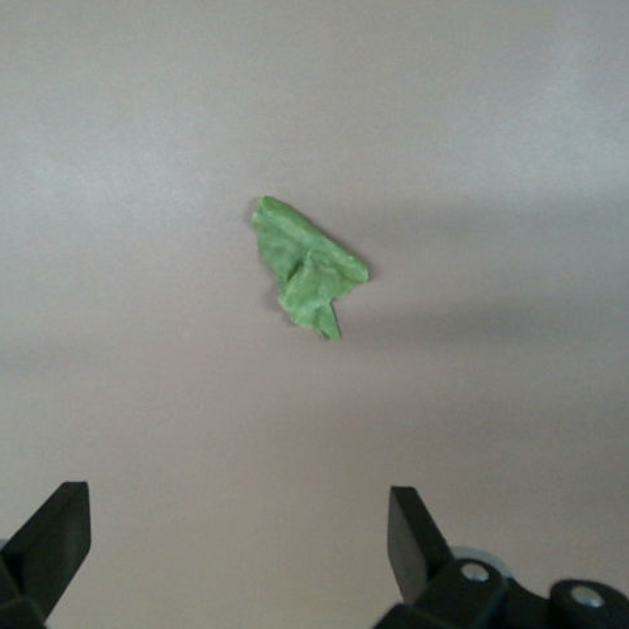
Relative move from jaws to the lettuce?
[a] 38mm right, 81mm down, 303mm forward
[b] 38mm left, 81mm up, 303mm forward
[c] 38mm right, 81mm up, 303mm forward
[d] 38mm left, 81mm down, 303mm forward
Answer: [c] 38mm right, 81mm up, 303mm forward
